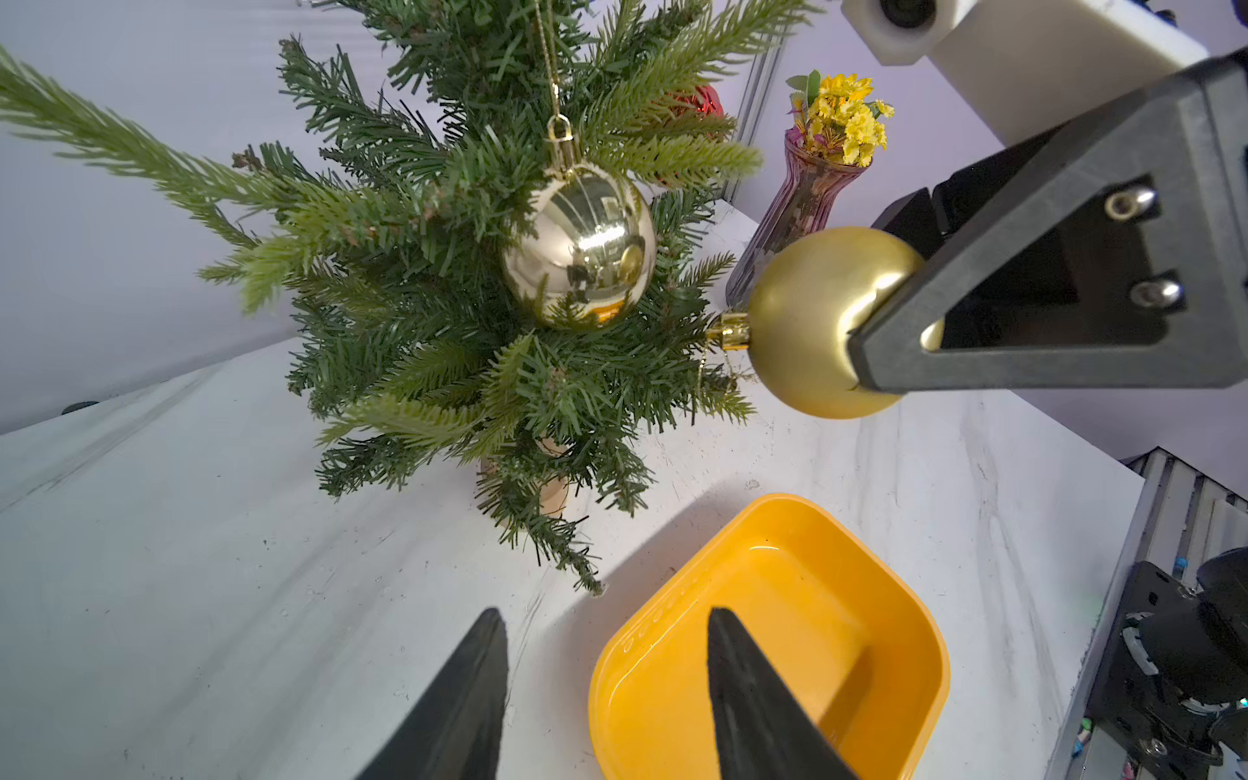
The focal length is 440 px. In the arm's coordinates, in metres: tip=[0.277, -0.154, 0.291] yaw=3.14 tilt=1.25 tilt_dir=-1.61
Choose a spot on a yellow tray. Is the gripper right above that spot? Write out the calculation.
Yellow tray: pixel (847, 635)
Where the gripper would land: (568, 773)
Gap right in the picture ≈ 0.226 m
Gap up in the picture ≈ 0.083 m
Picture right, in the arm's axes = (cos(yaw), sin(yaw)) = (cos(3.14), sin(3.14)) = (-1.000, 0.002)
Picture up, in the arm's axes = (-sin(yaw), cos(yaw)) = (-0.002, -1.000)
Move = gap right × picture right + gap up × picture up = 0.226 × (-1.000, 0.002) + 0.083 × (-0.002, -1.000) = (-0.226, -0.083) m
New position = tip + move = (0.277, -0.154) + (-0.226, -0.083) = (0.051, -0.237) m
Length of the move = √((-0.226)² + (-0.083)²) = 0.241 m
Lined up (within 0.02 m)? 0.241 ≥ 0.02, so no
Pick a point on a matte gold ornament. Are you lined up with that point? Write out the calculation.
Matte gold ornament: pixel (829, 280)
Where the gripper would land: (568, 773)
Gap right in the picture ≈ 0.059 m
Gap up in the picture ≈ 0.078 m
Picture right, in the arm's axes = (cos(yaw), sin(yaw)) = (cos(3.14), sin(3.14)) = (-1.000, 0.002)
Picture up, in the arm's axes = (-sin(yaw), cos(yaw)) = (-0.002, -1.000)
Move = gap right × picture right + gap up × picture up = 0.059 × (-1.000, 0.002) + 0.078 × (-0.002, -1.000) = (-0.059, -0.078) m
New position = tip + move = (0.277, -0.154) + (-0.059, -0.078) = (0.218, -0.232) m
Length of the move = √((-0.059)² + (-0.078)²) = 0.098 m
Lined up (within 0.02 m)? 0.098 ≥ 0.02, so no
